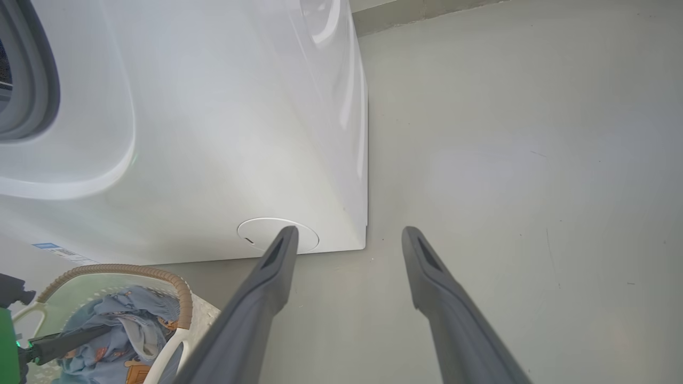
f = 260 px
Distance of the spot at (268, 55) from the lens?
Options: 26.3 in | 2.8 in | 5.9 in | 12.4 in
5.9 in
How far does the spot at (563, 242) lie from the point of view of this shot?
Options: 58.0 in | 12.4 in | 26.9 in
12.4 in
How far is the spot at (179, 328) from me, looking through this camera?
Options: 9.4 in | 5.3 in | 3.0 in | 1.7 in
9.4 in
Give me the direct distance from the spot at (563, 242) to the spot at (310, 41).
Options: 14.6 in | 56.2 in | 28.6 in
14.6 in
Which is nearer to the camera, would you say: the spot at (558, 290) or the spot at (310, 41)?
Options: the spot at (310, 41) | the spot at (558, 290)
the spot at (310, 41)
